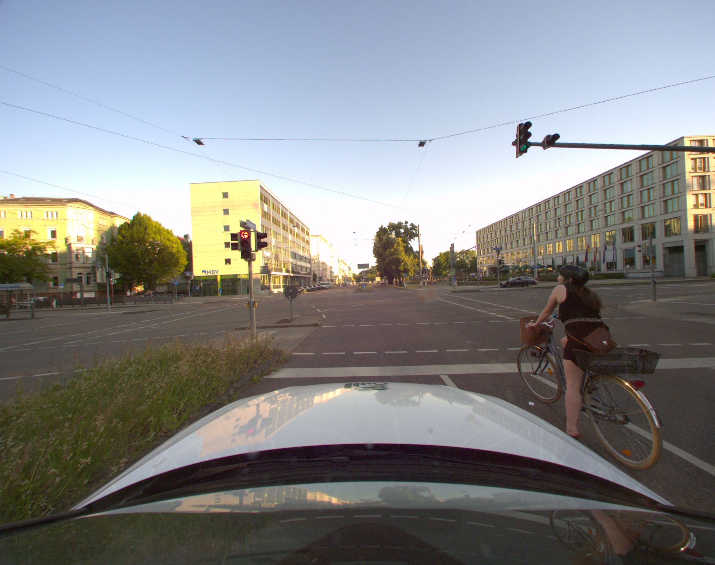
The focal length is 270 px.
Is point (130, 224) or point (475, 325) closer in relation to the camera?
point (475, 325)

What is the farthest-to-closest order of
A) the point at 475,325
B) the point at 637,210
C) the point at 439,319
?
the point at 637,210, the point at 439,319, the point at 475,325

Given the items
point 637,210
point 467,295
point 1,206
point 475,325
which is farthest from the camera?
point 637,210

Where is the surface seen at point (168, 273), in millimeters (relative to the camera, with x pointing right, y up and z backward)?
(-40765, 1581, -56342)

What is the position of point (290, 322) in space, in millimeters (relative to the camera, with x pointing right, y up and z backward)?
(-2772, -1601, -10320)

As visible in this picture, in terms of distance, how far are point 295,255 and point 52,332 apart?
67.8 metres

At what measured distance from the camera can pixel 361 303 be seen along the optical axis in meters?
18.6

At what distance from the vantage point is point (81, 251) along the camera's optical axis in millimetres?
46750

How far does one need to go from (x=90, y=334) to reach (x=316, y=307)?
10.6 m

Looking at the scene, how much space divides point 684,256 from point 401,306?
2318 inches

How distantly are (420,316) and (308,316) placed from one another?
5389 mm

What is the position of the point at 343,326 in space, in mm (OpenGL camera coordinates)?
(-684, -1618, -9603)

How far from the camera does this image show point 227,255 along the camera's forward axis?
53.5 meters

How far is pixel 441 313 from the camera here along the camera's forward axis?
12624mm

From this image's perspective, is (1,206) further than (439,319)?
Yes

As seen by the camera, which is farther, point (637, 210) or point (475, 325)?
point (637, 210)

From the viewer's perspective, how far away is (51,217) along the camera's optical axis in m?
43.9

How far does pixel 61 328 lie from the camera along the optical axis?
1373 centimetres

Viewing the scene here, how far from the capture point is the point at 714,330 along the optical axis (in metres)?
7.46

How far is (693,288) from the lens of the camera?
1913cm

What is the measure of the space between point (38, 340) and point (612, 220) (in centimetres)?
8265

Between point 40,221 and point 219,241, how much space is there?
84.3ft

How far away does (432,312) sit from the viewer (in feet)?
43.3
